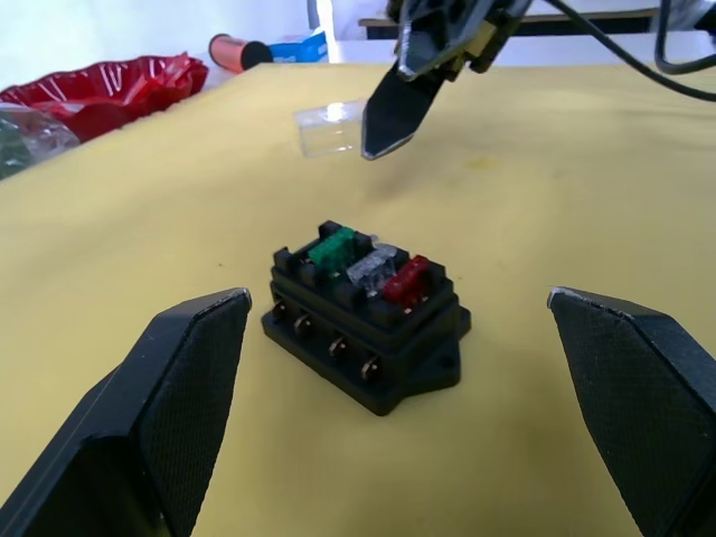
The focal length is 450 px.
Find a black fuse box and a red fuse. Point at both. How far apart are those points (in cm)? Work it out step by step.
Black fuse box: pixel (371, 316), depth: about 13.7 cm
Red fuse: pixel (406, 288), depth: about 13.7 cm
Gap in the image plane: about 1.4 cm
Depth gap = 13.7 - 13.7 = 0.0 cm
Distance = sqrt(gap in the image plane^2 + depth gap^2) = sqrt(1.4^2 + 0.0^2) = 1.4 cm
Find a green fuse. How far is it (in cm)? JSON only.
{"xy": [333, 254], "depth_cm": 15.4}
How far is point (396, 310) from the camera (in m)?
0.134
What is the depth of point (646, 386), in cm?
6.9
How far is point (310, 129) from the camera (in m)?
0.321
